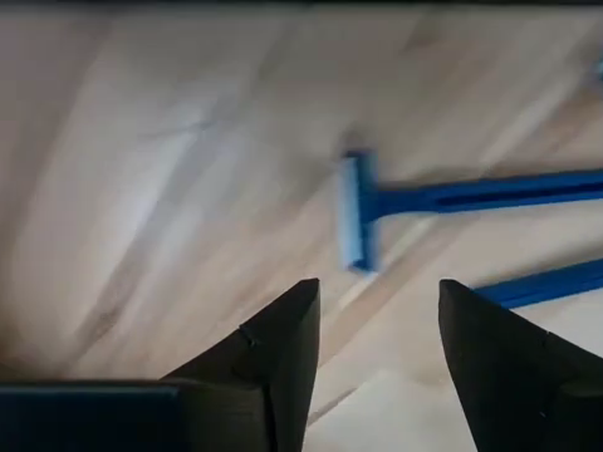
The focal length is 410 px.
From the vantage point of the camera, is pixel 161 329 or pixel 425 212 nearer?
pixel 425 212

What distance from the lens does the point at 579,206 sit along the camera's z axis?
14.5 centimetres

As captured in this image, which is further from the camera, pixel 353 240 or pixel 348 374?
pixel 348 374

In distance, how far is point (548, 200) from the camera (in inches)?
5.50

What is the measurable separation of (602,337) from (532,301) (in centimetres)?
6.4

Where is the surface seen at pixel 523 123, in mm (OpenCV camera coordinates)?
(72, -33, 125)

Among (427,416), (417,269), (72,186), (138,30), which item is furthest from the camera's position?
(427,416)

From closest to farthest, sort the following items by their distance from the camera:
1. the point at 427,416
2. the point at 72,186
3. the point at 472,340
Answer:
1. the point at 472,340
2. the point at 72,186
3. the point at 427,416

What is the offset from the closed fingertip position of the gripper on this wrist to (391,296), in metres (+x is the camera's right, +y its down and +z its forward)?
(0.018, 0.010, 0.062)

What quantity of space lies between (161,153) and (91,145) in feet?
0.066

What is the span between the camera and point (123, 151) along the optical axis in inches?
5.10

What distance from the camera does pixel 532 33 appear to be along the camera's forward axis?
11.0cm

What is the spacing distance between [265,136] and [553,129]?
0.094m

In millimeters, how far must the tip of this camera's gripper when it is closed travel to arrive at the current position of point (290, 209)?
50

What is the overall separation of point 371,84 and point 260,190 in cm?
4.9

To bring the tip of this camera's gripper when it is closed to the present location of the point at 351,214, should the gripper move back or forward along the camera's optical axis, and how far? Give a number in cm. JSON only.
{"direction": "forward", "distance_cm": 3.1}

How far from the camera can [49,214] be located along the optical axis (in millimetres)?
142

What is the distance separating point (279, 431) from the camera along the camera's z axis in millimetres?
67

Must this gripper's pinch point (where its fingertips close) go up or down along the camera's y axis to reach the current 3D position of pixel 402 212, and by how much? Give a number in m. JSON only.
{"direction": "up", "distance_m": 0.025}

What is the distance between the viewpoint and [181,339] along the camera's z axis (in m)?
0.181

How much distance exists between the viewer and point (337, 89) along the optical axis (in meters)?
0.119

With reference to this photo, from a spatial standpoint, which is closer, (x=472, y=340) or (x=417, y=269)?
(x=472, y=340)

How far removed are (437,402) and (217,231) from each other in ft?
0.531

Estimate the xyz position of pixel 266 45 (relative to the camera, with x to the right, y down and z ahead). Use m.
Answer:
(-0.009, -0.049, 0.112)

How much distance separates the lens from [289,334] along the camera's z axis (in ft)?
0.237

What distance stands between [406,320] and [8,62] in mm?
164

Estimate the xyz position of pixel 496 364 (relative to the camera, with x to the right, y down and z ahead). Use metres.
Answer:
(0.035, 0.025, 0.069)
